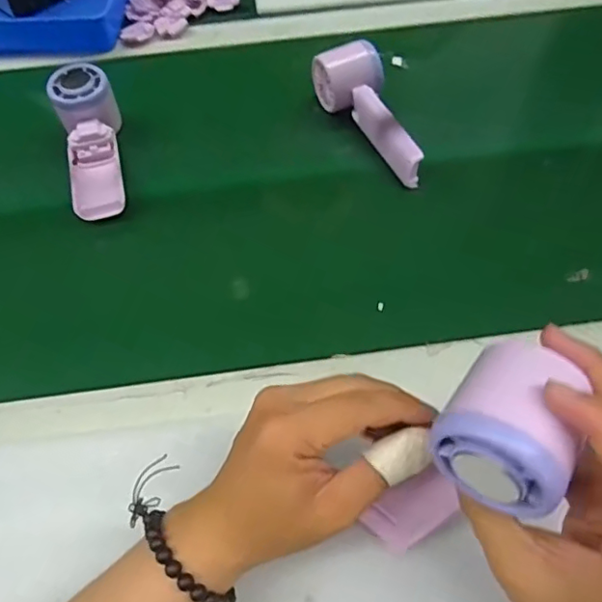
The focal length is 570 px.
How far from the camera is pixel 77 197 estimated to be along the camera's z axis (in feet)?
1.62

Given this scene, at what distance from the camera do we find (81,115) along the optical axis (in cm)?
53.5

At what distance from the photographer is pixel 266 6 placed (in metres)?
0.68

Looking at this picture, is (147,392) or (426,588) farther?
(147,392)

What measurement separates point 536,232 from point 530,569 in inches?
20.46

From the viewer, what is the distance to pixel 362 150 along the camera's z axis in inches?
23.16

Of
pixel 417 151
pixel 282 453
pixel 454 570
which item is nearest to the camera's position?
pixel 282 453

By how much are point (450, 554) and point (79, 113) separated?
1.580 ft

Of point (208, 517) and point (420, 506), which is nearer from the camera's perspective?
point (208, 517)

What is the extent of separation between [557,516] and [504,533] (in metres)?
0.06

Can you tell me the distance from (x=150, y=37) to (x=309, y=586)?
587 mm

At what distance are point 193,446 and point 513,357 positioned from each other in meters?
0.24

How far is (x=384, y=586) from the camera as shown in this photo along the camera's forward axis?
12.89 inches

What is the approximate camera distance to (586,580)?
9.20 inches

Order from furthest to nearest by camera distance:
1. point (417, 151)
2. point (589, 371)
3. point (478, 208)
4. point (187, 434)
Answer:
point (478, 208) > point (417, 151) > point (187, 434) > point (589, 371)

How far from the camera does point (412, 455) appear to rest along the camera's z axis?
0.28 m

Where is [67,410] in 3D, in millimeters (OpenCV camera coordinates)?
(-167, 78, 408)

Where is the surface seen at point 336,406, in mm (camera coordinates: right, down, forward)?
(17, 51, 273)

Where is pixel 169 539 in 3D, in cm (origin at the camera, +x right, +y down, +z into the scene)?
(-6.7, 12.2, 29.0)

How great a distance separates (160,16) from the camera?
0.66m

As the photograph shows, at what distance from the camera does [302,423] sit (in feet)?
0.87

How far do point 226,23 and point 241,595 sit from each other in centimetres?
59.3

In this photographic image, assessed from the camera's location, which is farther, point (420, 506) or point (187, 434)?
point (187, 434)
